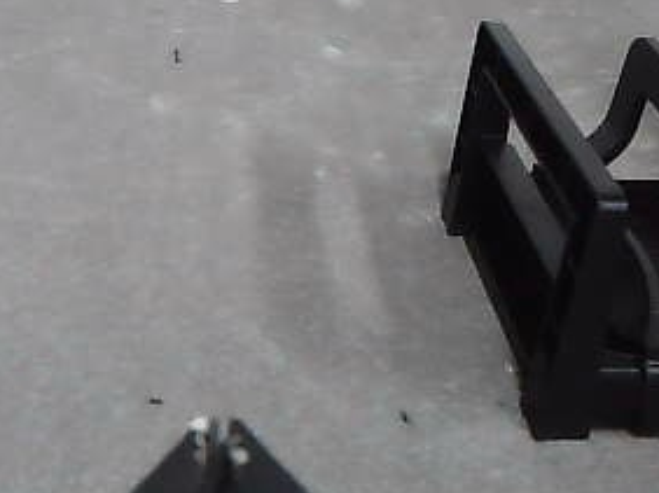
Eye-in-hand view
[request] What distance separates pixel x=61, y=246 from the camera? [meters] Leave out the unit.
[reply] 0.363
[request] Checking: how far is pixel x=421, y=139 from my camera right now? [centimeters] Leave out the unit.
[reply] 45.5
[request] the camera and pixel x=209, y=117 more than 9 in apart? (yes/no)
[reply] yes
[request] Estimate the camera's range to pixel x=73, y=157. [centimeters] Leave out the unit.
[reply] 41.5
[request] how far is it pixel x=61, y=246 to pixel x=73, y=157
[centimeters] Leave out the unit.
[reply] 6.4
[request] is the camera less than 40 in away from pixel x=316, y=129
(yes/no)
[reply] yes
